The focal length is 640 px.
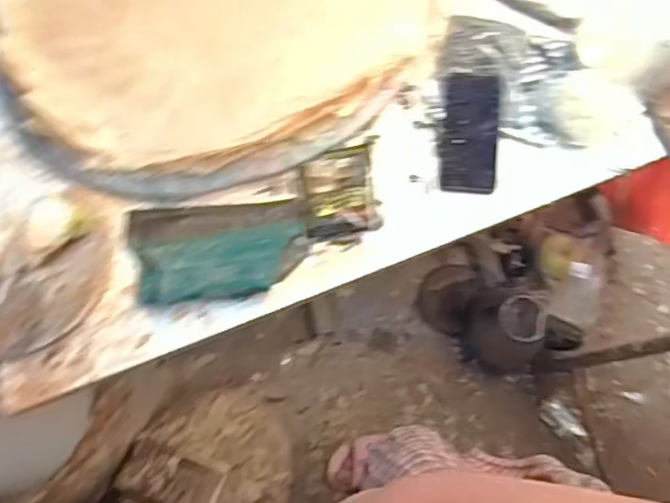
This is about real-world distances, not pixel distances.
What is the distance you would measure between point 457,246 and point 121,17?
2.735 feet

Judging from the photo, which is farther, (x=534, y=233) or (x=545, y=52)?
(x=534, y=233)

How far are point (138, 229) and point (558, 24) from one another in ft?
1.999

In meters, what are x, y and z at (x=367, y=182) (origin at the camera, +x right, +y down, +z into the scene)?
(0.042, -0.087, 0.788)

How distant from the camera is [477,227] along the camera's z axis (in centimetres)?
75.1

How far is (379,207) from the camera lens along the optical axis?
77.8cm

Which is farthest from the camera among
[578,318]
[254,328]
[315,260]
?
[254,328]

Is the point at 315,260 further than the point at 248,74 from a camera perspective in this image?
No

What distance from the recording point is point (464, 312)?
4.433ft

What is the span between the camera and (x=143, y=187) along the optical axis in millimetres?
824

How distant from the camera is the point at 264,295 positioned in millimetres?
756

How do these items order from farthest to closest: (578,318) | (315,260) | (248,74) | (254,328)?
(254,328)
(578,318)
(248,74)
(315,260)

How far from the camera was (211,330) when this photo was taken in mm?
754

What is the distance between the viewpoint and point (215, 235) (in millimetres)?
784

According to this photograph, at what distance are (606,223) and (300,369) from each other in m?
0.726

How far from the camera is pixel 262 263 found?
75.1 cm

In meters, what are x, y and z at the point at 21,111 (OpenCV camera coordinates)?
(-0.393, -0.183, 0.857)

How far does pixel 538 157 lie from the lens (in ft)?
2.501

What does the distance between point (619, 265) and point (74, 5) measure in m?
1.181

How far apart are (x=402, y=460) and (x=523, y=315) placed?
47.6 centimetres

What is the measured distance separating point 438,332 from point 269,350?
1.212ft

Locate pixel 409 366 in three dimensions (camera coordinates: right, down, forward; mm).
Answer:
(162, 237, 1386)

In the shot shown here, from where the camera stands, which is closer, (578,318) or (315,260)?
(315,260)
